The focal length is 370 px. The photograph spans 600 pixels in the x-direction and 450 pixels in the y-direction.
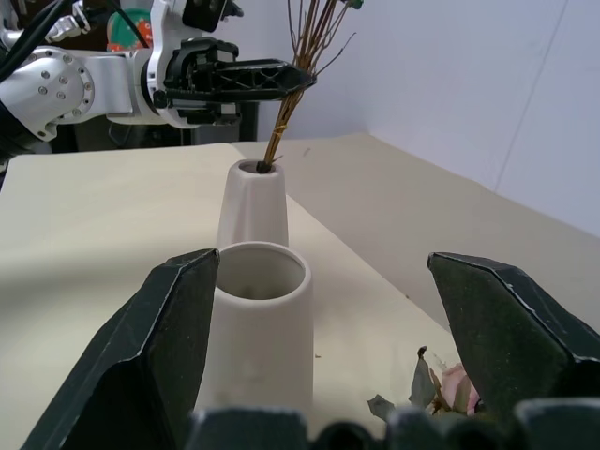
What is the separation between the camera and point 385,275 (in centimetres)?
43.6

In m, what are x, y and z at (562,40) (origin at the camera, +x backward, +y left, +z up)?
(-0.554, -0.403, 0.279)

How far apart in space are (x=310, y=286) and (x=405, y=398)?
16.0cm

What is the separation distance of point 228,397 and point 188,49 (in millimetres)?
229

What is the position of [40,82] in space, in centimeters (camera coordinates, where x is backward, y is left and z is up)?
(-26.7, 18.6, 10.4)

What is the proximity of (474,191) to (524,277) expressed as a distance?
0.718 meters

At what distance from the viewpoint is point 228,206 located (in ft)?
0.977

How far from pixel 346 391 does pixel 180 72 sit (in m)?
0.267

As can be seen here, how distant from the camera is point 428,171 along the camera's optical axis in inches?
31.65

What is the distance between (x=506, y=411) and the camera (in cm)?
7.1

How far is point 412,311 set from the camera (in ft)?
1.250

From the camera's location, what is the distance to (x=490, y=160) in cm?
67.9

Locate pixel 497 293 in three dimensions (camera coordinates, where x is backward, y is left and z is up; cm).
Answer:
(-7.4, -4.0, -1.4)

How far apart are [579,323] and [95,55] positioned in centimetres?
34.0

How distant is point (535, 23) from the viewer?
0.583 m

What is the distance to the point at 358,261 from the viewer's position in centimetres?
45.8

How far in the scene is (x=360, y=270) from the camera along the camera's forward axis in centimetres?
44.1

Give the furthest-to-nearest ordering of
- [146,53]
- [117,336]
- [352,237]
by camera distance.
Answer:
[352,237]
[146,53]
[117,336]

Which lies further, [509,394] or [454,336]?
[454,336]

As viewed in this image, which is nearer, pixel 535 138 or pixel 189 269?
pixel 189 269

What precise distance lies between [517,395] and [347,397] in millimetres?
234

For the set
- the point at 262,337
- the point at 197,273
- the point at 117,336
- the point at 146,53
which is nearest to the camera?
the point at 117,336

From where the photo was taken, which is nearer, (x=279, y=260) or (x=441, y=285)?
(x=441, y=285)
